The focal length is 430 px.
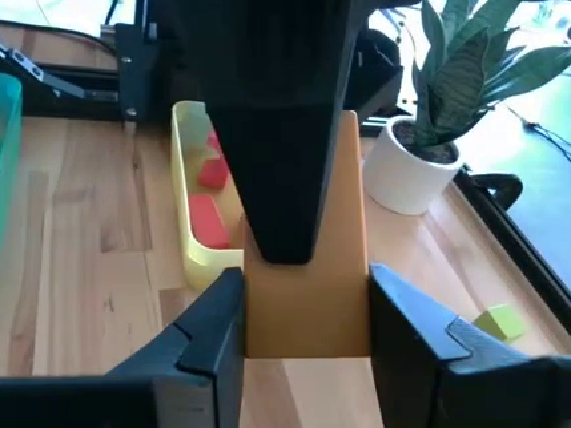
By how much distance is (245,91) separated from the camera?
2.56 inches

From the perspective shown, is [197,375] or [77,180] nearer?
[197,375]

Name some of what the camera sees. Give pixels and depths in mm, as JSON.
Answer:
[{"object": "orange brick", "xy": [308, 285], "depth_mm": 97}]

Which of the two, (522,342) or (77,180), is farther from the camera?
(522,342)

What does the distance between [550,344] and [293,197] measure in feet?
1.533

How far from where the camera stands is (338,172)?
104 mm

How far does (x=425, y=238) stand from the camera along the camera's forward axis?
1.640 ft

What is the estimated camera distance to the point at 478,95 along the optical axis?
0.419m

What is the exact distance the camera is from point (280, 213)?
0.278 ft

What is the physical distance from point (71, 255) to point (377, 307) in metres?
0.316

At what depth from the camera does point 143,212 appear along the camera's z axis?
395 mm

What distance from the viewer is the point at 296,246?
0.302 feet

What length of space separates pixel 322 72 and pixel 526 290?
1.681 feet

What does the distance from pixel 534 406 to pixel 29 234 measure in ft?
1.236

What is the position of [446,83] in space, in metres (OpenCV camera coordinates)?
(0.149, -0.122, 0.409)

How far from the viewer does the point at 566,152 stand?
247.8 centimetres

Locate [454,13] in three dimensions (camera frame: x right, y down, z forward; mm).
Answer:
(153, -182, 400)

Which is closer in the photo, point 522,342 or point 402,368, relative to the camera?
point 402,368
